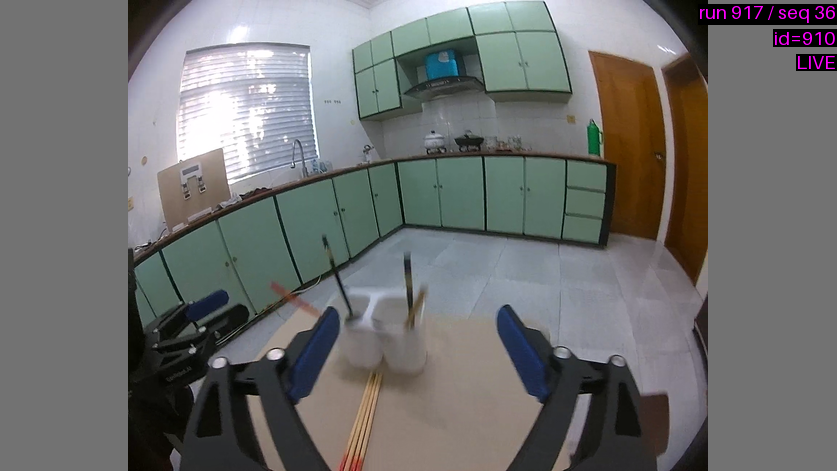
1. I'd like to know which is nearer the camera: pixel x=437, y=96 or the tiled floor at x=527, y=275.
tiled floor at x=527, y=275
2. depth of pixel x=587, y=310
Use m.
0.96
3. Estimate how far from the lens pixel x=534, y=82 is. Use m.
1.29
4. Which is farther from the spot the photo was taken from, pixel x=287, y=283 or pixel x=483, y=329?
pixel x=287, y=283
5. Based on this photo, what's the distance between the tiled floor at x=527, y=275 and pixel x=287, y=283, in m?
1.67
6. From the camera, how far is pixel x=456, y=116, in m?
2.19
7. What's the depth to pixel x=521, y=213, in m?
1.80
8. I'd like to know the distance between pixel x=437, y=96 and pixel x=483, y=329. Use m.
2.51
